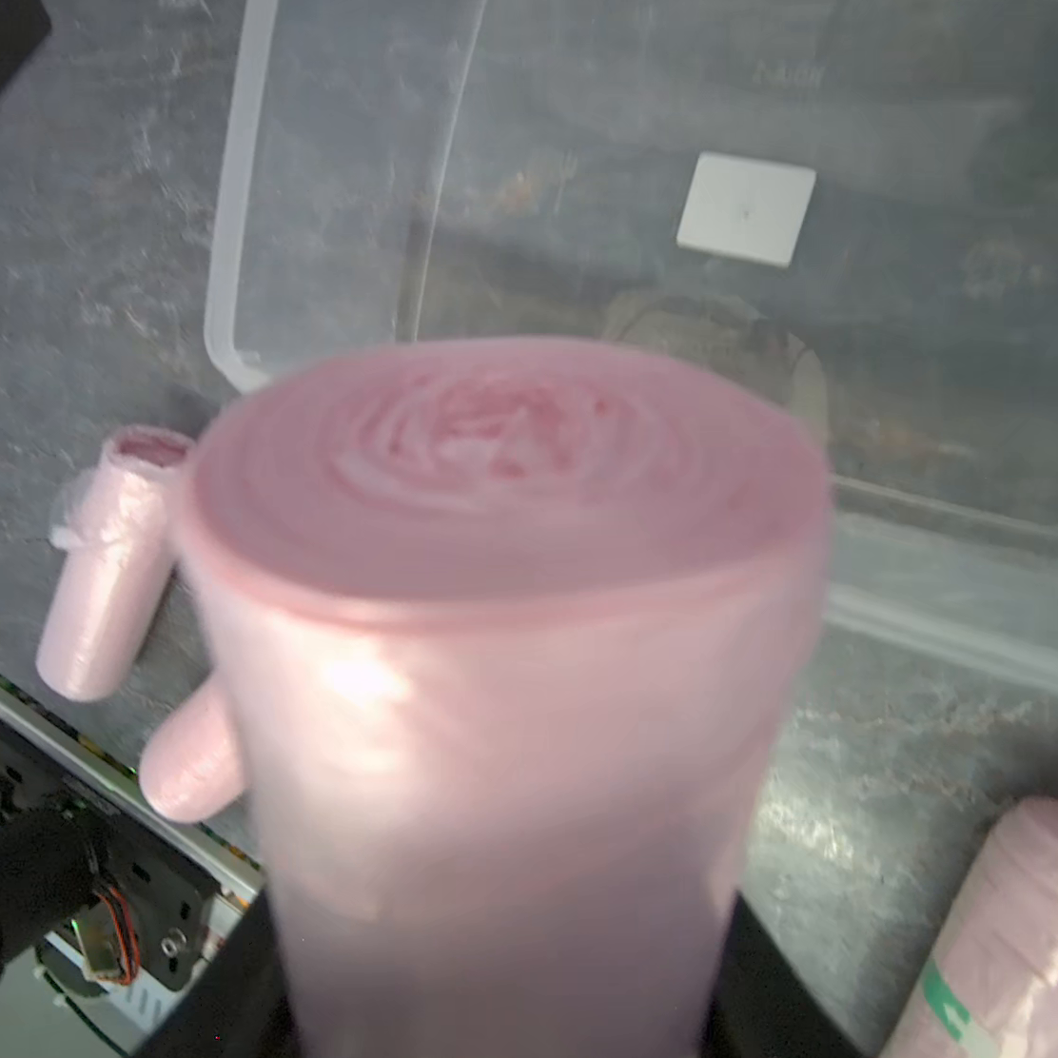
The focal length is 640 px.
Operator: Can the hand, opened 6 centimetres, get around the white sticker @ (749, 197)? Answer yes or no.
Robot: yes
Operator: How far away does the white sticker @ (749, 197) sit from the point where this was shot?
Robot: approximately 22.7 centimetres
